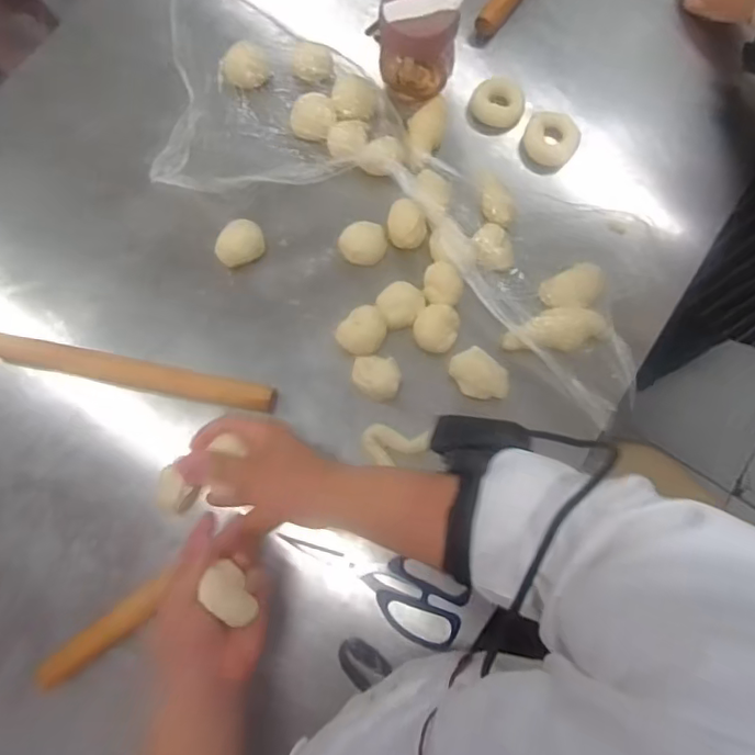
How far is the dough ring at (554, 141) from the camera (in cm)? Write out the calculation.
Edge pixels: (521, 140), (580, 140)
Actual size: about 6.8 cm
Size in pixels = 580 - 521 = 59 px
Focal length: about 620 px
Depth = focal length * actual size / size in pixels = 620 * 6.8 / 59 = 71.5 cm
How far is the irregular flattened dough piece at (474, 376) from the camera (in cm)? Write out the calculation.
Edge pixels: (448, 372), (508, 372)
Actual size: about 6.1 cm
Size in pixels = 508 - 448 = 60 px
Depth = focal length * actual size / size in pixels = 620 * 6.1 / 60 = 63.0 cm
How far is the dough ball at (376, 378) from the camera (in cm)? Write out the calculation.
Edge pixels: (351, 378), (401, 378)
Actual size: about 5.1 cm
Size in pixels = 401 - 351 = 50 px
Depth = focal length * actual size / size in pixels = 620 * 5.1 / 50 = 63.2 cm
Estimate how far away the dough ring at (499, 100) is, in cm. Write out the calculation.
Edge pixels: (467, 104), (525, 104)
Actual size: about 6.5 cm
Size in pixels = 525 - 467 = 58 px
Depth = focal length * actual size / size in pixels = 620 * 6.5 / 58 = 69.5 cm
